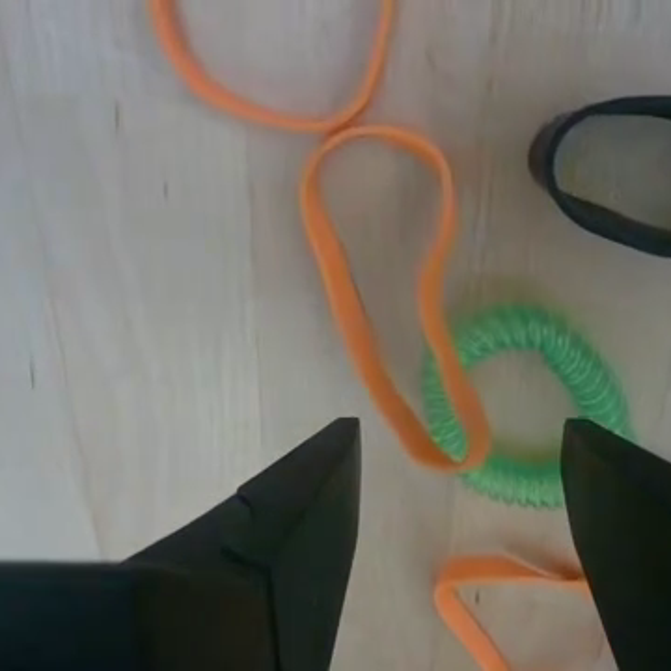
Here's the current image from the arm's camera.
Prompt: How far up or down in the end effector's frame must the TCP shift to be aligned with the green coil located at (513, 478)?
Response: 2.4 centimetres down

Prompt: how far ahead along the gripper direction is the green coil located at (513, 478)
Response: 2.7 centimetres

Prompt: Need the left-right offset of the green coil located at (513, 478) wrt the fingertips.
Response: 1.6 centimetres right

